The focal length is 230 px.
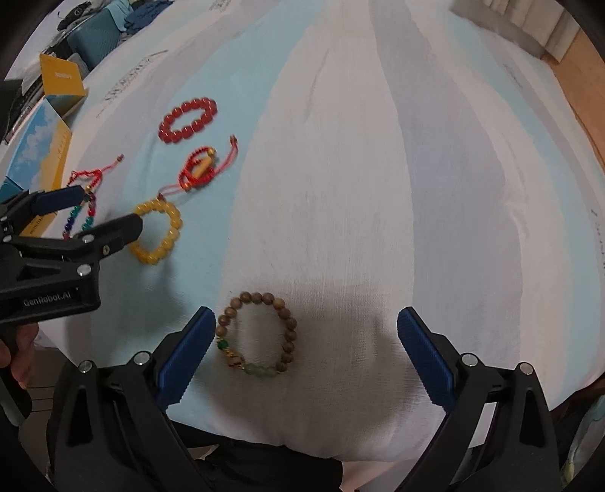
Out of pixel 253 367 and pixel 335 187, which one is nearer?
pixel 253 367

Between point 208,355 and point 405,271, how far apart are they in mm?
161

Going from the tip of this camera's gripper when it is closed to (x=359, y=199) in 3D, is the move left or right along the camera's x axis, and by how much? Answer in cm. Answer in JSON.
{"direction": "right", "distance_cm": 4.1}

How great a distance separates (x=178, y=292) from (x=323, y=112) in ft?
0.719

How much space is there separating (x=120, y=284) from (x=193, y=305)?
8.5 centimetres

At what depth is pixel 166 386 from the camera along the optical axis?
0.191 ft

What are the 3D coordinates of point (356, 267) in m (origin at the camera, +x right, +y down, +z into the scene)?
(0.035, 0.016, 0.167)

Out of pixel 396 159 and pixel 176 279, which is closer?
pixel 176 279

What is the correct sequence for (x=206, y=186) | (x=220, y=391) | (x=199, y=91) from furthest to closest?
1. (x=199, y=91)
2. (x=206, y=186)
3. (x=220, y=391)

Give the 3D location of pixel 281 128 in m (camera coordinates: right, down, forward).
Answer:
(-0.026, -0.115, 0.207)

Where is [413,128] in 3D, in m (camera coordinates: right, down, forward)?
(0.116, -0.130, 0.214)

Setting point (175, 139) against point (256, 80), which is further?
point (256, 80)

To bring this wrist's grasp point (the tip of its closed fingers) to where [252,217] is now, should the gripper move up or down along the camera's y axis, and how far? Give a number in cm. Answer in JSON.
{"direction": "up", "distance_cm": 5.9}

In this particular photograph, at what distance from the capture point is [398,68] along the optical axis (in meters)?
0.270

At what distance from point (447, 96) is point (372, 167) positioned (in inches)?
8.85

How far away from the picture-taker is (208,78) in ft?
0.818

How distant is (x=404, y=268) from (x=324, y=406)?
11.9 centimetres

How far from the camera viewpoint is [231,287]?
162 mm

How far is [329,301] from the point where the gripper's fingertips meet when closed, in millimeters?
34

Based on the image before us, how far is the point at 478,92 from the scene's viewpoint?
272 millimetres

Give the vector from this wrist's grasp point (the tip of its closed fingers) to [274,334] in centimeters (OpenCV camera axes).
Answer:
(-2.5, 2.5, 2.3)

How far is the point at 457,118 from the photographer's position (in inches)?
9.04

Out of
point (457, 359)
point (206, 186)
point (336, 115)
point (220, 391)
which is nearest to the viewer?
point (457, 359)

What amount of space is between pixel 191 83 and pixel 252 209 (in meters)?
0.253

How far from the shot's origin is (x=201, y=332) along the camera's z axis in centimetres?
9.7

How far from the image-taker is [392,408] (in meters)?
0.136

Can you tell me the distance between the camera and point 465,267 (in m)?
0.168
